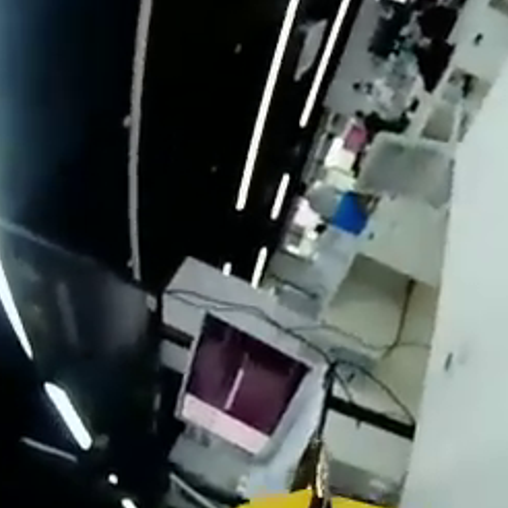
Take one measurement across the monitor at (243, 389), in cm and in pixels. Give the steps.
Physical size ≈ 21.6 cm
Edge pixels: (188, 363), (287, 411)
Apparent size = √((287 - 188)² + (411 - 363)²) = 110 px
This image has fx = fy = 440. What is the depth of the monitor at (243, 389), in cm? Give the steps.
Distance = focal length · physical size / apparent size = 440 · 21.6 / 110 = 86.4 cm
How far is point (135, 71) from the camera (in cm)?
256.1
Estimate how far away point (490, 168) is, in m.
0.743
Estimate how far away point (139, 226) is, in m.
3.908
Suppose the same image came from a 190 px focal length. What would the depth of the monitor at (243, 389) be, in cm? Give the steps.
Distance = focal length · physical size / apparent size = 190 · 21.6 / 110 = 37.3 cm
